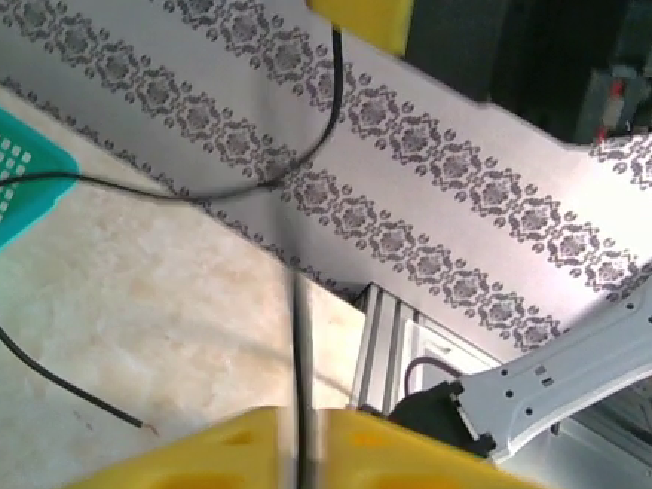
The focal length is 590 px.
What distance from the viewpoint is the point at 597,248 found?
736 mm

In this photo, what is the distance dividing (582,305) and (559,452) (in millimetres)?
193

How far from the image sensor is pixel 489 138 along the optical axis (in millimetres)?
684

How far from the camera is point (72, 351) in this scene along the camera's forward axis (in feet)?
1.615

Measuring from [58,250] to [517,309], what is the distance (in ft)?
1.895

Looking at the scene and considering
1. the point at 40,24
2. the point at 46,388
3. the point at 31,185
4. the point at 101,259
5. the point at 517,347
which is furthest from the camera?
the point at 517,347

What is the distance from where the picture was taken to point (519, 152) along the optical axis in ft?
2.255

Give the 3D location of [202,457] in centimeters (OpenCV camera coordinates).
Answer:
(-1.6, 2.7, 7.4)

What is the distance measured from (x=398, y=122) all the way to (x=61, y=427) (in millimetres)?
476

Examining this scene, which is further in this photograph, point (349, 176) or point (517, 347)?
point (517, 347)

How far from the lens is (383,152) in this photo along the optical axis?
0.714 meters

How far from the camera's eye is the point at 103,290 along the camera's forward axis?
21.85 inches

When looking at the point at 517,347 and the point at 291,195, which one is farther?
the point at 517,347

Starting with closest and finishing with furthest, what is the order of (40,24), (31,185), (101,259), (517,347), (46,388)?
(46,388)
(31,185)
(101,259)
(40,24)
(517,347)

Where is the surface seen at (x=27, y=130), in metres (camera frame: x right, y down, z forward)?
(-0.260, -0.100, 0.492)

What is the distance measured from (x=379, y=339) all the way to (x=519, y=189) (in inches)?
9.82

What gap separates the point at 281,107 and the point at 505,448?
0.453m

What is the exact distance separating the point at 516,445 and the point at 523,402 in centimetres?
3.2

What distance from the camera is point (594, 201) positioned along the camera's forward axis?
2.310ft

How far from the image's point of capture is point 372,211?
29.89 inches

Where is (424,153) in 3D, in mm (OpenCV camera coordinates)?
(117, -109, 707)

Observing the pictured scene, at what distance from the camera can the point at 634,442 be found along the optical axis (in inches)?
35.48

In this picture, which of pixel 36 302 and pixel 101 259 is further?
pixel 101 259
